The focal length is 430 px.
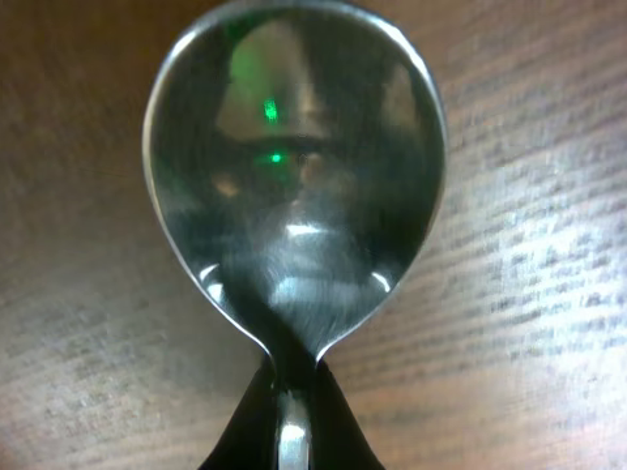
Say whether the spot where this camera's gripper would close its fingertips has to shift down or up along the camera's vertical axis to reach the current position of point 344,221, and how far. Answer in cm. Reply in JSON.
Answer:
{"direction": "up", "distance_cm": 3.7}

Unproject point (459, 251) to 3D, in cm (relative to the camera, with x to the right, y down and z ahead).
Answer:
(2.6, 0.3, 7.8)

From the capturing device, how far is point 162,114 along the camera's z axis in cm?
6.5

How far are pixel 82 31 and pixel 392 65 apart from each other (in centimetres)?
4.5

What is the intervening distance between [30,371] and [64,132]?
0.06 meters

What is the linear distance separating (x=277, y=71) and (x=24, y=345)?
0.08 metres

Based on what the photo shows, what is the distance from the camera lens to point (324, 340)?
0.274ft

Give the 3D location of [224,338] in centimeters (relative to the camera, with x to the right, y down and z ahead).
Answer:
(-1.9, 2.2, 8.8)

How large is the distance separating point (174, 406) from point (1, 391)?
40 millimetres

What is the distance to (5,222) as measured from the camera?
7.3 centimetres

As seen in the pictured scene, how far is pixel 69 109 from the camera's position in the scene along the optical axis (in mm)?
64

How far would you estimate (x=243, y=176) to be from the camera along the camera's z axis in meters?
0.07

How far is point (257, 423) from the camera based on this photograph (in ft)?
0.22

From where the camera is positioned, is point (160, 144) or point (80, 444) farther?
point (80, 444)

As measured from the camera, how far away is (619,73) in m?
0.06

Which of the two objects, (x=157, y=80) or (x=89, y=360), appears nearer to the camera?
(x=157, y=80)

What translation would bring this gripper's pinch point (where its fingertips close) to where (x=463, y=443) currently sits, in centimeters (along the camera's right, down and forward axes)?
(4.2, 1.6, 1.0)

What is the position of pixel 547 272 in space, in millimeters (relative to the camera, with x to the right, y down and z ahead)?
(44, 7, 81)

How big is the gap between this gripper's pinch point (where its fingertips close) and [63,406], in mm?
55

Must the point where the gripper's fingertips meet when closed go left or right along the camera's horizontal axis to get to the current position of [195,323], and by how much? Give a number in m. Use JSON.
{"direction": "left", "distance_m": 0.019}

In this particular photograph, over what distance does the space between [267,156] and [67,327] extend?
57mm

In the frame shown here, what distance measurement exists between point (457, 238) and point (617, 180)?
27 millimetres

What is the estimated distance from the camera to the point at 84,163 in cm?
6.9

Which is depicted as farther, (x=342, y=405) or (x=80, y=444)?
(x=80, y=444)

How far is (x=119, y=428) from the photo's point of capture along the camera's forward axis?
0.10 meters
